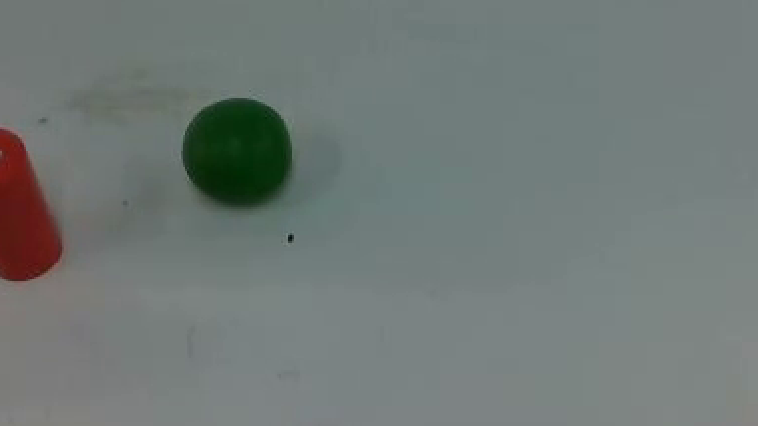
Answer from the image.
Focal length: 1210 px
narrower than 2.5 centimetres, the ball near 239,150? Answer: Nope
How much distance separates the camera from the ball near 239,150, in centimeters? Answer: 47.3
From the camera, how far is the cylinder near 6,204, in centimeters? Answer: 43.9
